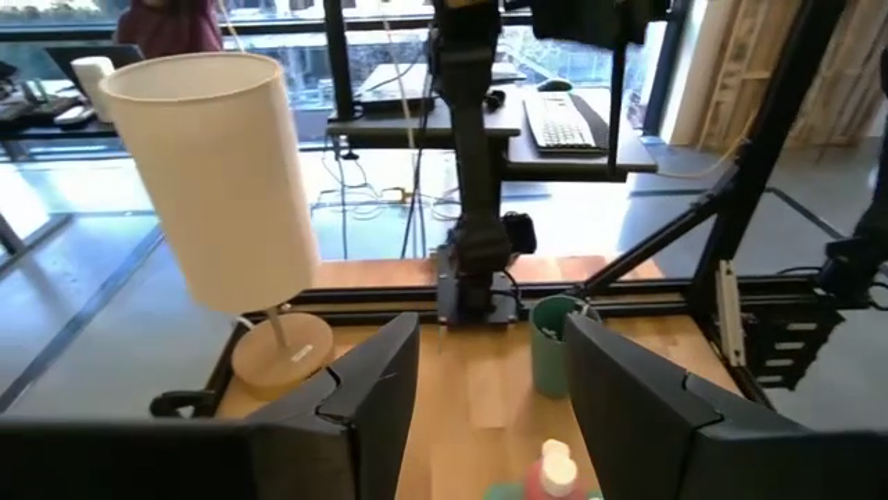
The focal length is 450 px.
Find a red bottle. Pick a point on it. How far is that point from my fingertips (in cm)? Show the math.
Where the fingertips would meet: pixel (489, 333), depth ≈ 11.0 cm
Red bottle: pixel (550, 479), depth ≈ 34.8 cm
Ahead = object depth - fingertip depth = 34.8 - 11.0 = 23.8 cm
Right of the fingertips ≈ 6.9 cm
Down from the fingertips ≈ 15.6 cm
Total distance = sqrt(ahead^2 + right^2 + down^2) = sqrt(23.8^2 + 6.9^2 + 15.6^2) = 29.3 cm
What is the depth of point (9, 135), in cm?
164.0
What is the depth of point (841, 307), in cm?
72.3
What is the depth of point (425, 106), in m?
1.112
